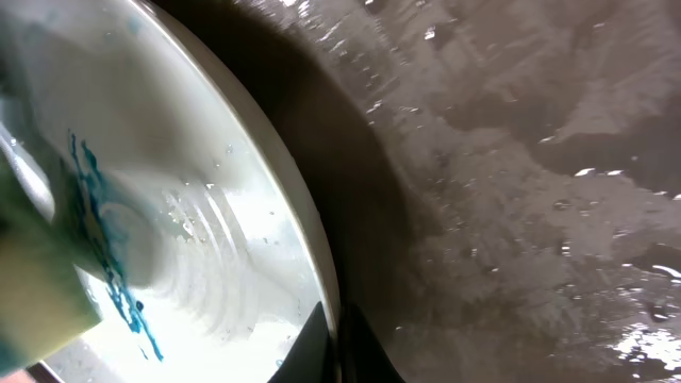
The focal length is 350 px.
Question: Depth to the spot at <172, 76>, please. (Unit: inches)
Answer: about 3.7 in

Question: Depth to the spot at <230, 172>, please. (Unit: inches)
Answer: about 3.9 in

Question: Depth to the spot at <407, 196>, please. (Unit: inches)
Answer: about 3.2 in

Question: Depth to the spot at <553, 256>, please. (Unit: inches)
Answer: about 2.9 in

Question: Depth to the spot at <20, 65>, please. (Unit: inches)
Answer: about 4.8 in

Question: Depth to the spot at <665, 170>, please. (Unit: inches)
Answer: about 2.4 in

